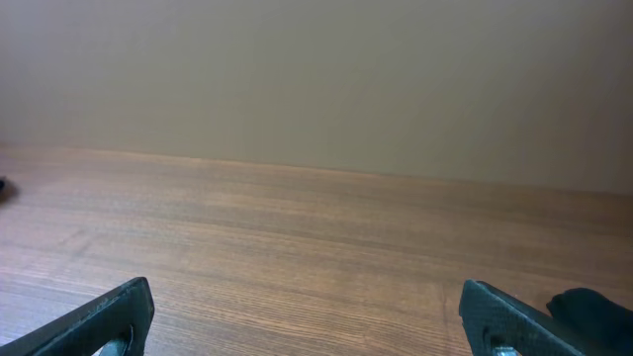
closer to camera (the spot at (117, 273) vs the spot at (251, 61)): spot at (117, 273)
depth at the spot at (149, 176) (centimetres): 60.4
camera range to the spot at (222, 331) (centimetres): 30.0
spatial distance the spot at (251, 61) to the spot at (117, 273) (centimetres): 39.2
the spot at (272, 39) z distance from camera (centimetres): 54.4
estimated depth of the spot at (250, 102) (centimetres): 60.4
